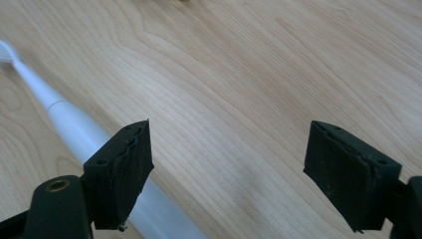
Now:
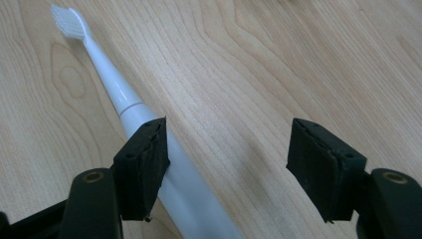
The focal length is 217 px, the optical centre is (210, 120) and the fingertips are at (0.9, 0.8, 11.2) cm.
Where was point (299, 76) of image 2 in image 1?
[200, 60]
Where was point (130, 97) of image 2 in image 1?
[54, 96]
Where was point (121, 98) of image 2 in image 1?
[46, 98]
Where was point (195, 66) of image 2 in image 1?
[114, 68]
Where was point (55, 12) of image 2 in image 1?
out of view
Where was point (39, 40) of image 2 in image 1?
out of view
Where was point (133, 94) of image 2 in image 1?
[57, 94]
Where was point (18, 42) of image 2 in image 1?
out of view
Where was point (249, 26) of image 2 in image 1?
[155, 31]
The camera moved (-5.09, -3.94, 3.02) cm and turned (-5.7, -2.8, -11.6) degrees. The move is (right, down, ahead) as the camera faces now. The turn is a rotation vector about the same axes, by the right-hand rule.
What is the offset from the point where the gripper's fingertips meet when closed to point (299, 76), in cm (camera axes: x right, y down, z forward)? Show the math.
In image 1: (200, 60)
Lens distortion: small
Without the rotation = (200, 60) rotated by (5.7, 2.8, 11.6) degrees = (225, 36)
Parallax in x = 225 - 299 = -74 px
Pixels from centre = 225 - 210 = 15 px
Depth = (focal length × move right - pixels from centre × move ahead) / parallax = (217 × (-5.09) - 15 × 3.02) / (-74) = (-1104.53 - 45.3) / (-74) = -1149.83 / (-74) = 15.5 cm
Right of the camera = (x - centre x) × depth / focal length = (299 - 210) × 15.5 / 217 = 6.4 cm
Down from the camera = (y - centre y) × depth / focal length = (76 - 120) × 15.5 / 217 = -3.1 cm
Offset = (right, down, depth) - fingertips = (6.4, -3.1, 15.5) - (0.9, 0.8, 11.2) = (5.5, -3.9, 4.3) cm
If I closed now, would that point be between the fingertips? no
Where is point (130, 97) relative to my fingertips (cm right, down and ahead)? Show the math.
In image 1: (54, 96)
Lens distortion: small
Without the rotation = (54, 96) rotated by (5.7, 2.8, 11.6) degrees = (76, 45)
Parallax in x = 76 - 130 = -54 px
Pixels from centre = 76 - 210 = -134 px
Depth = (focal length × move right - pixels from centre × move ahead) / parallax = (217 × (-5.09) - (-134) × 3.02) / (-54) = (-1104.53 - (-404.68)) / (-54) = -699.85 / (-54) = 13.0 cm
Right of the camera = (x - centre x) × depth / focal length = (130 - 210) × 13.0 / 217 = -4.8 cm
Down from the camera = (y - centre y) × depth / focal length = (97 - 120) × 13.0 / 217 = -1.4 cm
Offset = (right, down, depth) - fingertips = (-4.8, -1.4, 13.0) - (0.9, 0.8, 11.2) = (-5.7, -2.2, 1.8) cm
If I closed now, would that point be between the fingertips? no
